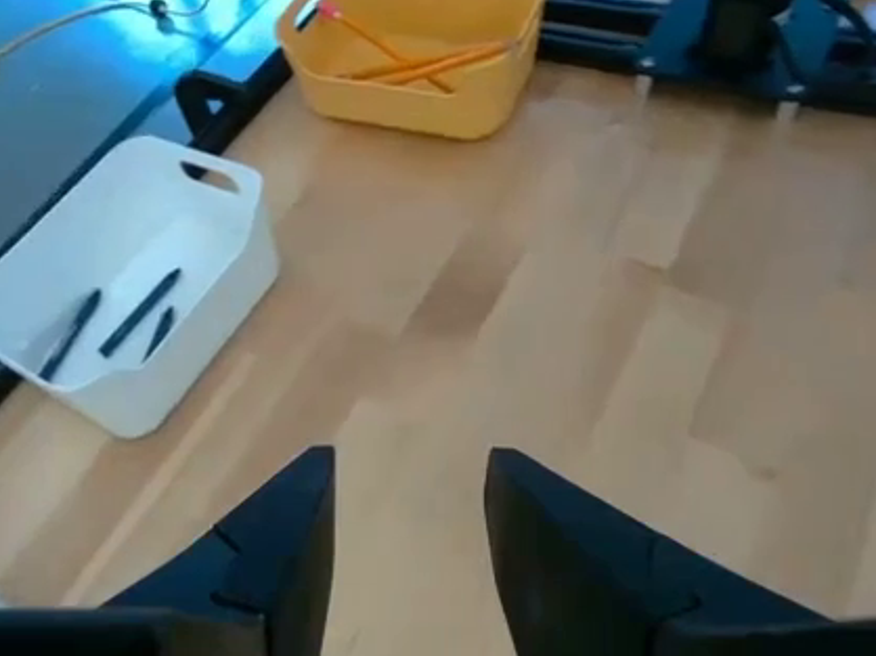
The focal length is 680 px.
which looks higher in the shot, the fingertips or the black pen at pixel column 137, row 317 The black pen at pixel column 137, row 317
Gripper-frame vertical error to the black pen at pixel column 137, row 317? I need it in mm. Down: 83 millimetres
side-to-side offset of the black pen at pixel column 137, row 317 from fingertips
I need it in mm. Left: 172 millimetres
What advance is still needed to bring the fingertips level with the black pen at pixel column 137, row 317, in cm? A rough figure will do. 40 centimetres
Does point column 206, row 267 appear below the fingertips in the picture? No
